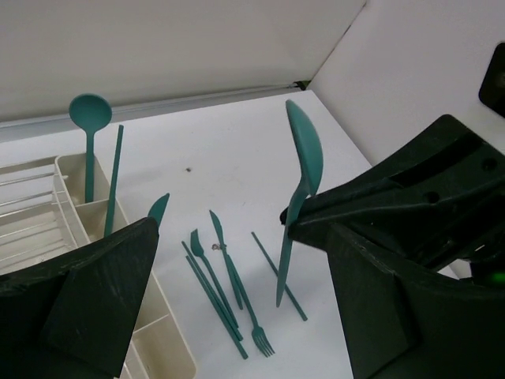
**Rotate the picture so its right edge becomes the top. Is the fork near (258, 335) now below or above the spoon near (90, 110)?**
above

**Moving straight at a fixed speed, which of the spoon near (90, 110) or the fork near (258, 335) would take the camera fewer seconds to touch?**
the spoon

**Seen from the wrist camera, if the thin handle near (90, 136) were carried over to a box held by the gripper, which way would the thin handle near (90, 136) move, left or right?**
right

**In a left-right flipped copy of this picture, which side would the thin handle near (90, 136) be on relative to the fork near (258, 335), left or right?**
right

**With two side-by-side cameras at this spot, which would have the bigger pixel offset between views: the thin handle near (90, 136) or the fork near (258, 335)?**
the thin handle

